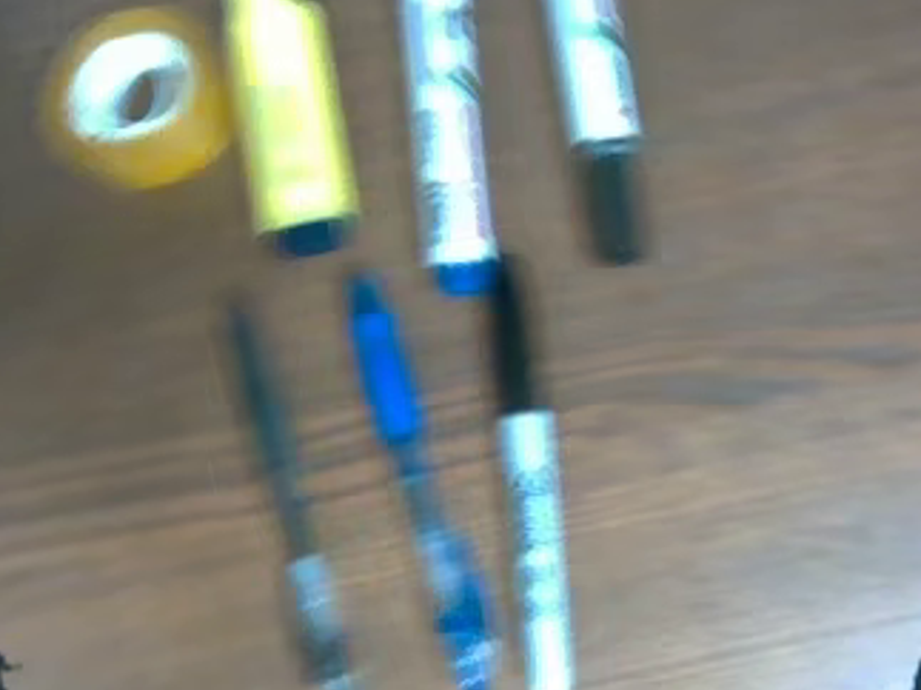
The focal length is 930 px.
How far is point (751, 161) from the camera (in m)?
0.299
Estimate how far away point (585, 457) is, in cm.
29.0
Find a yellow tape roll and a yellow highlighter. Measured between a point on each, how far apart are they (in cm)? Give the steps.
Yellow tape roll: at (132, 98), depth: about 31.7 cm
Yellow highlighter: at (286, 89), depth: about 30.1 cm
Difference in the image plane: about 5.7 cm
Depth difference = 31.7 - 30.1 = 1.6 cm
Total distance = sqrt(difference in the image plane^2 + depth difference^2) = sqrt(5.7^2 + 1.6^2) = 5.9 cm
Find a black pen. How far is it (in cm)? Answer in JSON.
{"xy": [526, 417], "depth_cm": 28.2}
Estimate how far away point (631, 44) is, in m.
0.307
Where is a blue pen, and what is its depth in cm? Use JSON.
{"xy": [457, 585], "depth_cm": 28.3}
